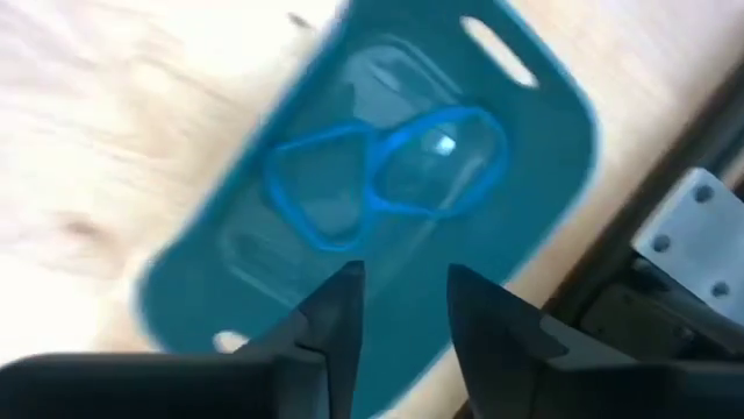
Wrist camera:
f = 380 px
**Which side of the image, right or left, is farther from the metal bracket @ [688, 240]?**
Left.

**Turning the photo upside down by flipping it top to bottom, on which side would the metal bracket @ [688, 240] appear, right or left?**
Right.

